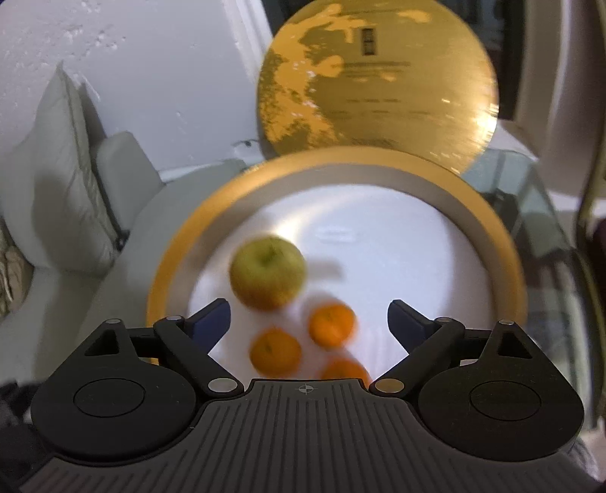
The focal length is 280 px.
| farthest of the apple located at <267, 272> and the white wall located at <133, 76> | white wall |
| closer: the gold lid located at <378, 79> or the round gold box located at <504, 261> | round gold box |
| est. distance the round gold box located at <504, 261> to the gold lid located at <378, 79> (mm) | 279 |
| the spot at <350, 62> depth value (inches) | 13.5 |
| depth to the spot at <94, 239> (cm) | 43.6 |
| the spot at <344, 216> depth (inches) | 13.9 |
